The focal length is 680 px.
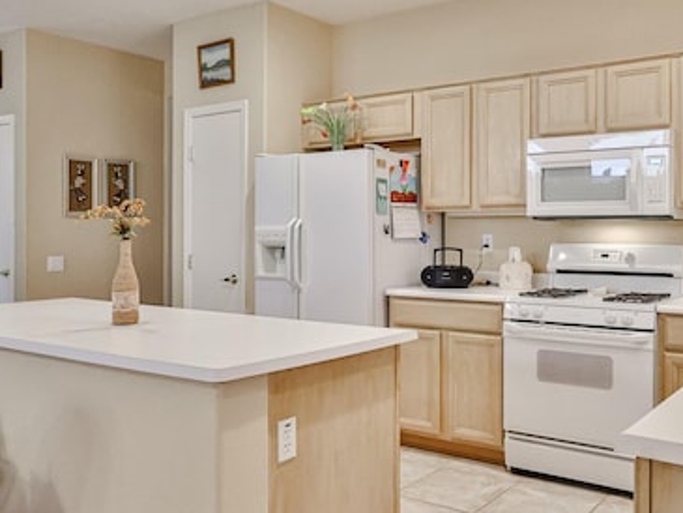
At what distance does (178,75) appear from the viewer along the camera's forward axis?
503 centimetres

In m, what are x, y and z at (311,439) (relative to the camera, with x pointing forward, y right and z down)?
(1.98, -0.08, 0.52)

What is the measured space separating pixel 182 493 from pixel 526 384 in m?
2.02

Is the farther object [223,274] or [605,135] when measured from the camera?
[223,274]

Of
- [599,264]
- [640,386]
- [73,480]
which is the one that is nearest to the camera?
[73,480]

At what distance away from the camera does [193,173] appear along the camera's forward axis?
195 inches

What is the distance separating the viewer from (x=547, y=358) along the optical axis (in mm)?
3265

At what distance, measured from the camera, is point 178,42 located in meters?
5.03

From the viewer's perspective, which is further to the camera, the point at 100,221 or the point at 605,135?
the point at 100,221

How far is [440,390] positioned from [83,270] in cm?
333

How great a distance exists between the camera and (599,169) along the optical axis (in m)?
3.35

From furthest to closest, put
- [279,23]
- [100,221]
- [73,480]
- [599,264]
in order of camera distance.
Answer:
[100,221] > [279,23] > [599,264] > [73,480]

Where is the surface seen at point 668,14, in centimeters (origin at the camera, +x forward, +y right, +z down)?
(348, 180, -134)

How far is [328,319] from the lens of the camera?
4.05m

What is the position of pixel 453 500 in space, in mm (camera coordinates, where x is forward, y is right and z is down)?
(3132, 526, 1127)

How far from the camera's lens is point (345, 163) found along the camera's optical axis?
12.8 feet

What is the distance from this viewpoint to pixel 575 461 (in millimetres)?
3171

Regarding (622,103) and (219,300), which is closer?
(622,103)

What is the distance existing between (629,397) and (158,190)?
179 inches

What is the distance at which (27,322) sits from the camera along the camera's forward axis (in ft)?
8.51

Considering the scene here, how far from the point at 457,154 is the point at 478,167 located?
0.16 m

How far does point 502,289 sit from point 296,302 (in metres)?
1.24

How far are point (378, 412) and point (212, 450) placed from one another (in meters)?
0.63
